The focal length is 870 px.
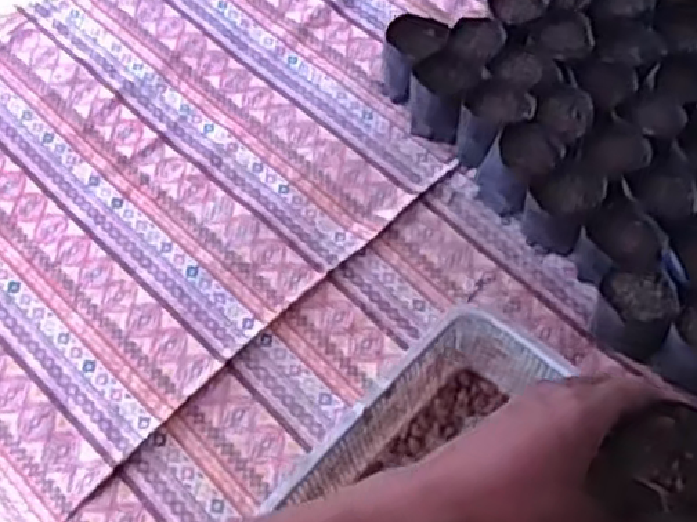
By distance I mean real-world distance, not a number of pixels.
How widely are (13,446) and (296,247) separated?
30.8 cm

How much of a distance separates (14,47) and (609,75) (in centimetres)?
64.7

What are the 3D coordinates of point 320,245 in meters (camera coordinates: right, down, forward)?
(-0.027, -0.015, 0.843)

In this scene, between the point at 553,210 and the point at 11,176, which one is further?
the point at 11,176

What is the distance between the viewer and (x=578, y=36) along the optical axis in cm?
89.1

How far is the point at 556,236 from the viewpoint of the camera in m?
0.80

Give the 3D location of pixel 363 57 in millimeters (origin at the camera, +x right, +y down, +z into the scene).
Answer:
(16, -226, 968)

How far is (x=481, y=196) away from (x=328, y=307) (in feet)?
0.64

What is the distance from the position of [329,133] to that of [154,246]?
0.707ft

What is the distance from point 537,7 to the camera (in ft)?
2.98

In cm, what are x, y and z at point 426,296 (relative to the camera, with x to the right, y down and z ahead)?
(7.3, 3.3, 81.8)

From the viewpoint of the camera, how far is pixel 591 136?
2.696ft

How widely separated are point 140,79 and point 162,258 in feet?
0.77

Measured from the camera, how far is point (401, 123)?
3.026 feet

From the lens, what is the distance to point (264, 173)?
889 mm

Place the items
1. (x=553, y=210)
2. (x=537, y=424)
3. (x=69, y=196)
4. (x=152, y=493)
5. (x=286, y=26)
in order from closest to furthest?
(x=537, y=424) < (x=152, y=493) < (x=553, y=210) < (x=69, y=196) < (x=286, y=26)

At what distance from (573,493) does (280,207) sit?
51.9 cm

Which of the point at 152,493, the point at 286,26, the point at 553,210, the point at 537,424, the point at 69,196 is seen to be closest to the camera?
the point at 537,424

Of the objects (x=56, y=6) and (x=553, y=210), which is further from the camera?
(x=56, y=6)

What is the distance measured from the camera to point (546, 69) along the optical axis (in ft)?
2.84

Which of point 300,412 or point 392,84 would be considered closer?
point 300,412

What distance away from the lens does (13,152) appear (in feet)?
3.00

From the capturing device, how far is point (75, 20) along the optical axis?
3.296 feet
